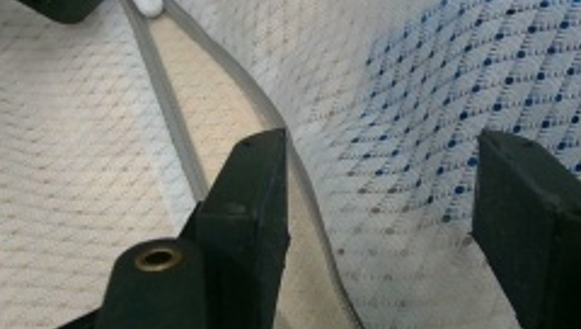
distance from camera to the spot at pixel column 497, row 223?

approx. 90 mm

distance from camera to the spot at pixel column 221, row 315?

approx. 78 mm

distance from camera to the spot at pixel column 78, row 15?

approx. 222 mm

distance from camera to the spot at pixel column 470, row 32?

approx. 165 mm

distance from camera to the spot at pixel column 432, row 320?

approx. 156 mm

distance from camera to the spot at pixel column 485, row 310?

approx. 154 mm

